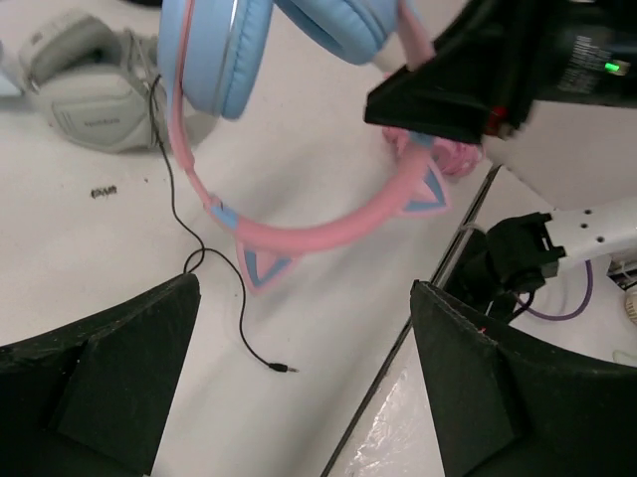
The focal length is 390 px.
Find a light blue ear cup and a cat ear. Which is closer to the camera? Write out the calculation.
Light blue ear cup: at (224, 57), depth ≈ 19.6 cm
Cat ear: at (262, 267), depth ≈ 29.4 cm
Compare the depths: 19.6 < 29.4
Closer to the camera: light blue ear cup
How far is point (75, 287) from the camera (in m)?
0.392
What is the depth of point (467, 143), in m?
0.260
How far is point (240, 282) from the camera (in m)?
0.459
